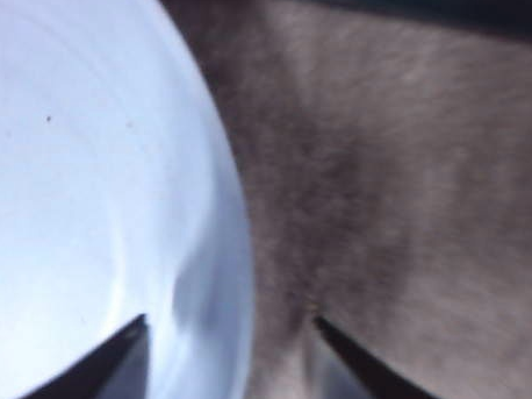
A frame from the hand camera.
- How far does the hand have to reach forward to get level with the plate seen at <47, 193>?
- 4.0 cm
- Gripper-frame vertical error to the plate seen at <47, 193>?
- up by 2.6 cm
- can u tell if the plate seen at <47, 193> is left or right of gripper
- left
